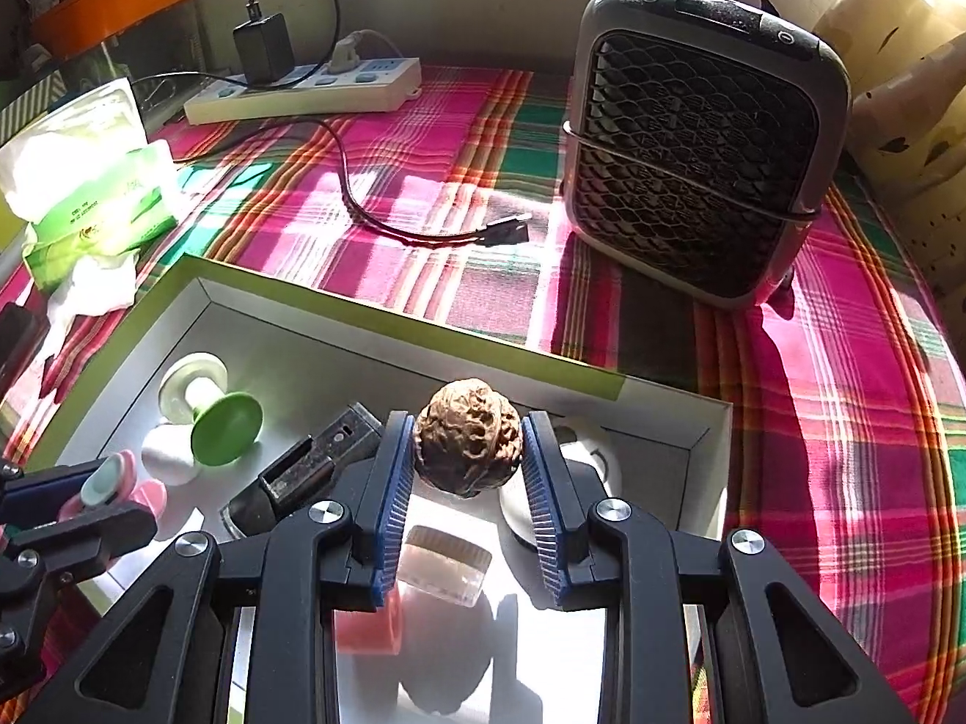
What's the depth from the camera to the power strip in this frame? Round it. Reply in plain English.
Roughly 0.33 meters.
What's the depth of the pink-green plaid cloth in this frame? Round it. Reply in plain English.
Roughly 0.13 meters.
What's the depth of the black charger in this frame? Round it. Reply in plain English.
Roughly 0.34 meters.
